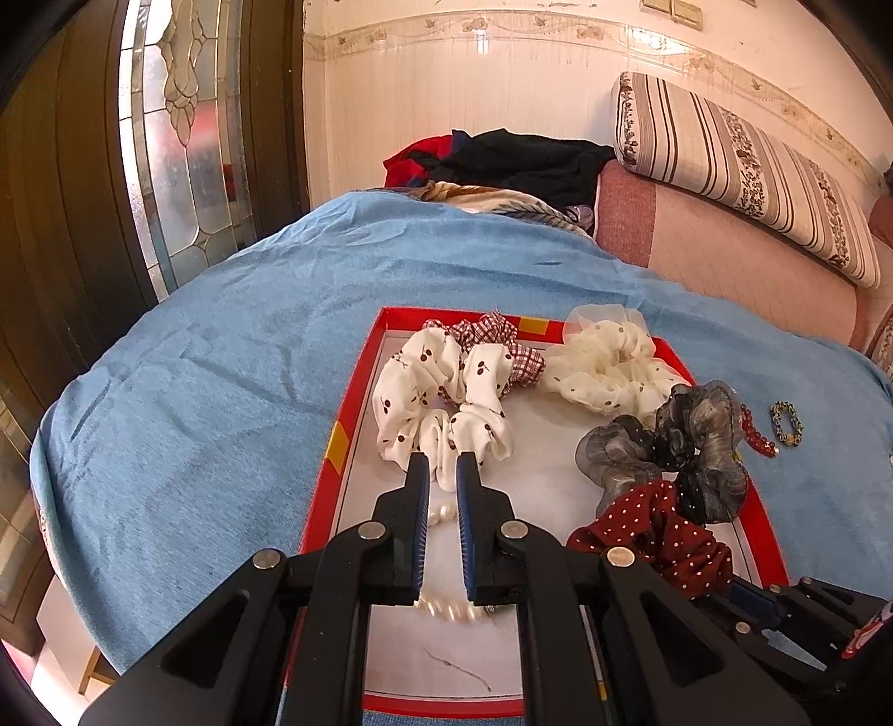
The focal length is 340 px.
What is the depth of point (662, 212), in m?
0.484
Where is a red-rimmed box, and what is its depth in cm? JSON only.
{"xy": [342, 500], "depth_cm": 17.2}
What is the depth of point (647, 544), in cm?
11.3
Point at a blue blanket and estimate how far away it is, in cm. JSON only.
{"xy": [174, 462], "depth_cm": 17.6}
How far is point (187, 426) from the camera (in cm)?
20.0
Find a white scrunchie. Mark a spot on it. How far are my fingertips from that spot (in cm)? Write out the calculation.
Where the fingertips would meet: pixel (443, 463), depth ≈ 13.1 cm
White scrunchie: pixel (429, 366), depth ≈ 18.8 cm
Forward = object depth − fingertip depth = 18.8 − 13.1 = 5.7 cm
Right of the fingertips ≈ -0.8 cm
Down from the fingertips ≈ -3.9 cm
Total distance = √(forward² + right² + down²) = √(5.7² + (-0.8)² + (-3.9)²) = 7.0 cm
